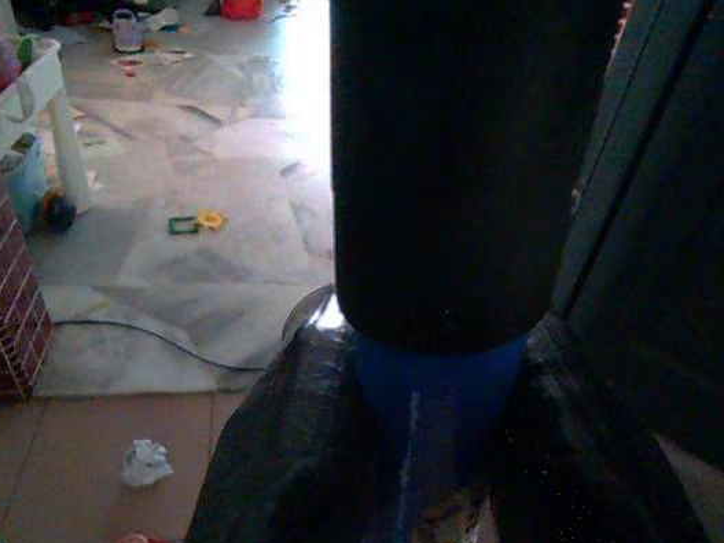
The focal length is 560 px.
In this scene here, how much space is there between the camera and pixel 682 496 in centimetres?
5.9

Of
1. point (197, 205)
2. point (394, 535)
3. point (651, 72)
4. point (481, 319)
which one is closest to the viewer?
point (481, 319)

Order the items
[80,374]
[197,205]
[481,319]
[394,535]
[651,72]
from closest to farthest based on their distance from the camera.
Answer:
[481,319]
[394,535]
[651,72]
[80,374]
[197,205]

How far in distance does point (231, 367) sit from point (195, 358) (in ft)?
0.25

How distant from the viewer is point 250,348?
1.17 m

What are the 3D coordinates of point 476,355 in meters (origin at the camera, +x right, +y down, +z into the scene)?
(0.012, 0.009, 0.061)

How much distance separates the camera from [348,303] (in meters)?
0.07

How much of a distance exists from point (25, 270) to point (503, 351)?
113.8 centimetres

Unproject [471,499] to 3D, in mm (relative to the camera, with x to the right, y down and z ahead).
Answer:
(16, 33, 81)

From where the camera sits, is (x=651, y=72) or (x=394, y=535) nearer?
(x=394, y=535)

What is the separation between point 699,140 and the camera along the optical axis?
0.85 m

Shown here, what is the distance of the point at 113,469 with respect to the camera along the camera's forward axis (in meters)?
0.93

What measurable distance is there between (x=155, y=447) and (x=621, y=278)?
86.1 cm

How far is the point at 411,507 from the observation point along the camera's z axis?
78mm

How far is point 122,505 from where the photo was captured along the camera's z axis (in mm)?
884

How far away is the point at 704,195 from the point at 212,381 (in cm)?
91.9

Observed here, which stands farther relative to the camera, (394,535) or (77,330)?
(77,330)

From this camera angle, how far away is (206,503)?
6.0 cm

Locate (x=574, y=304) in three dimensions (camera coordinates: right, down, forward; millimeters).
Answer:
(420, 65, 1093)

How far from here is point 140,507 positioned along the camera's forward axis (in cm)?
88.2

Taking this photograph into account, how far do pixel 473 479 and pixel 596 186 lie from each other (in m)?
0.97

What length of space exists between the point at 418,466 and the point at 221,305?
4.027 feet

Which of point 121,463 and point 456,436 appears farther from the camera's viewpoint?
point 121,463
